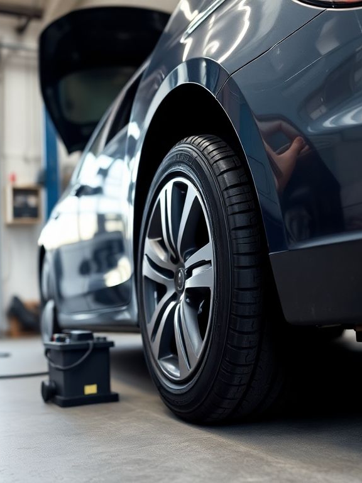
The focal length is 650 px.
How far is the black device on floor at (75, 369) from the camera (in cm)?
192.8
